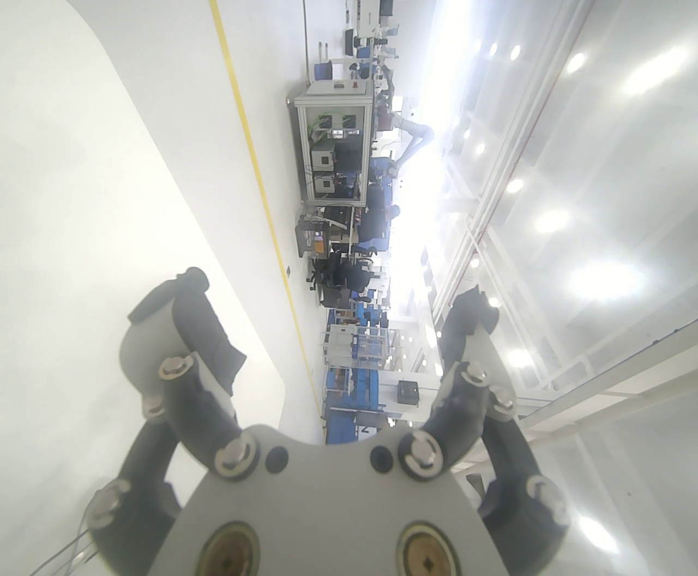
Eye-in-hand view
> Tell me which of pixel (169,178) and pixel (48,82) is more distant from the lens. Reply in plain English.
Pixel (169,178) is more distant.
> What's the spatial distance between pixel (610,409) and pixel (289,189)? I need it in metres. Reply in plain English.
About 5.58 m apart.
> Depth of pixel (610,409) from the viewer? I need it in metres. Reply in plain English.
It's about 3.65 m away.
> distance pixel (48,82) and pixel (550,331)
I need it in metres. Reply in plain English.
5.72 m
